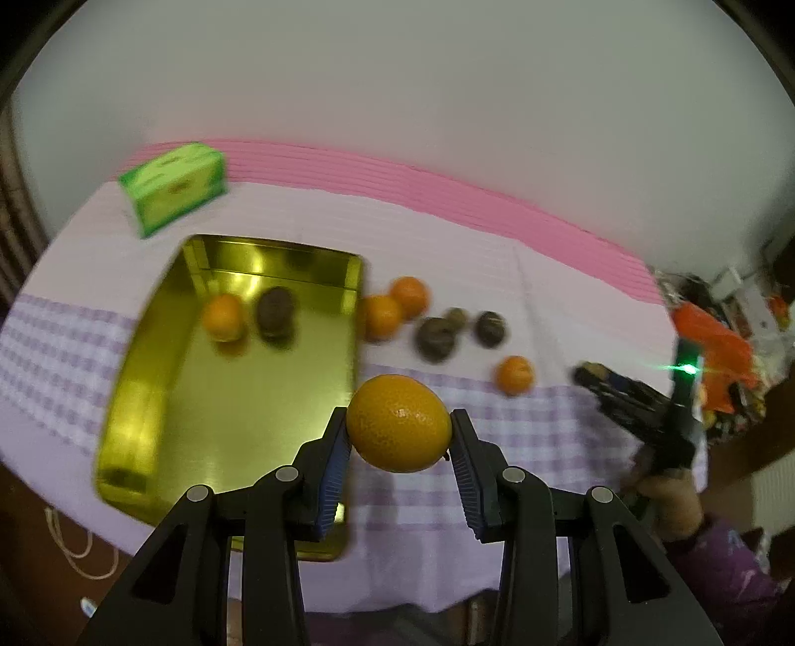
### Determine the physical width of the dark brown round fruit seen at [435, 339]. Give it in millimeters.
38 mm

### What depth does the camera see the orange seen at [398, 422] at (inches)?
4 in

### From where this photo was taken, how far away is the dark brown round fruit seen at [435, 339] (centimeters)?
26 cm

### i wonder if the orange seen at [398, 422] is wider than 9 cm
no

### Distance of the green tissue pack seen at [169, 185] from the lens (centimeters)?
24 cm

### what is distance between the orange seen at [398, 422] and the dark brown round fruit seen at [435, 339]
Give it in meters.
0.17 m

